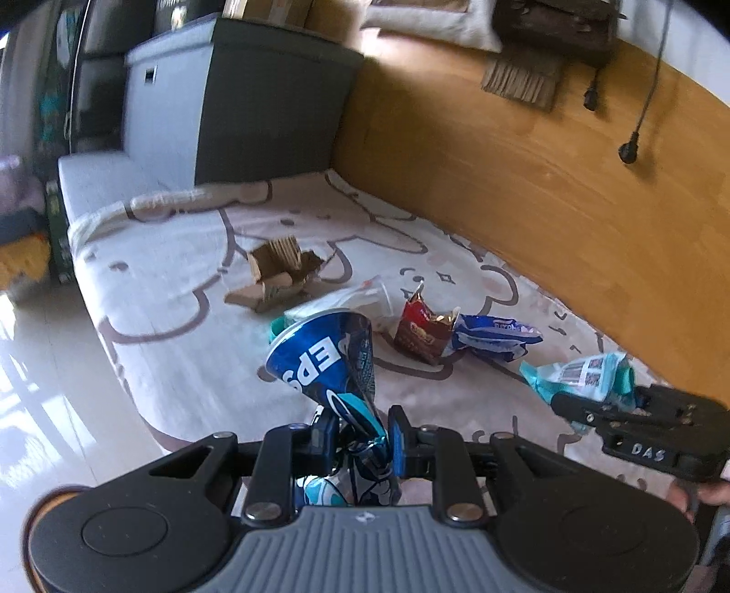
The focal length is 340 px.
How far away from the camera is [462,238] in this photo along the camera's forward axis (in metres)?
0.643

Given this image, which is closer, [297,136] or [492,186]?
[492,186]

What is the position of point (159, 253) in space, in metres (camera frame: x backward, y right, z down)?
(-0.395, -0.279, -0.108)

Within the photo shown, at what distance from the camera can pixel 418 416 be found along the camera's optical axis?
0.309 metres

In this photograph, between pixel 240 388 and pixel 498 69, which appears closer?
pixel 240 388

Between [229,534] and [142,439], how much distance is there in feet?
2.914

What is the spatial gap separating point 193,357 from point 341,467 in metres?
0.223

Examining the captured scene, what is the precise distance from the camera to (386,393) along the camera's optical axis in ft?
1.054

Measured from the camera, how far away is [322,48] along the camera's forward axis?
50.0cm

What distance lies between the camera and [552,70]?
0.374 meters

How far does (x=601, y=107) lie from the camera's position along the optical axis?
371mm

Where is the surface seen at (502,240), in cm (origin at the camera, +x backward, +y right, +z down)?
(-59.7, 26.2, -17.6)

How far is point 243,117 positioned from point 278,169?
153mm

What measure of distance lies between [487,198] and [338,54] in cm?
43.8

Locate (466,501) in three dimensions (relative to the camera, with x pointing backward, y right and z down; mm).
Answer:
(-63, 21, 35)

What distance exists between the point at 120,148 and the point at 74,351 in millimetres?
701

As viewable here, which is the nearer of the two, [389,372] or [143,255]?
[389,372]

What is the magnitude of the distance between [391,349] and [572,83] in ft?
1.800

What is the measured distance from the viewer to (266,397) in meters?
0.279

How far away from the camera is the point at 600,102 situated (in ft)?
1.204

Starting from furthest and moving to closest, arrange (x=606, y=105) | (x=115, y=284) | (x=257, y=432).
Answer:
(x=606, y=105), (x=115, y=284), (x=257, y=432)

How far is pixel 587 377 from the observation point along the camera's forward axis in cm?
21.0

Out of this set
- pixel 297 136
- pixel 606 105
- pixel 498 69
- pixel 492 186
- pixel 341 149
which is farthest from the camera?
pixel 341 149
